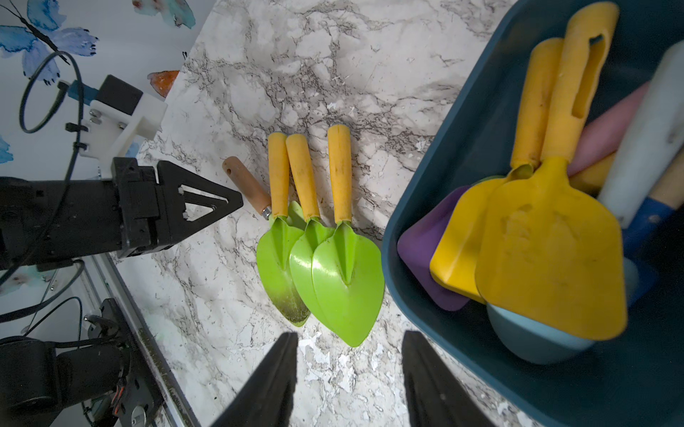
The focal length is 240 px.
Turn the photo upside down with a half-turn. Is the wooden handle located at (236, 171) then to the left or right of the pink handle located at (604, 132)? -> right
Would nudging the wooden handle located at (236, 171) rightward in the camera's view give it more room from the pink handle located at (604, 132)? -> no
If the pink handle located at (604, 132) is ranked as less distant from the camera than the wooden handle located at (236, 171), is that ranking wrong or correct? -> correct
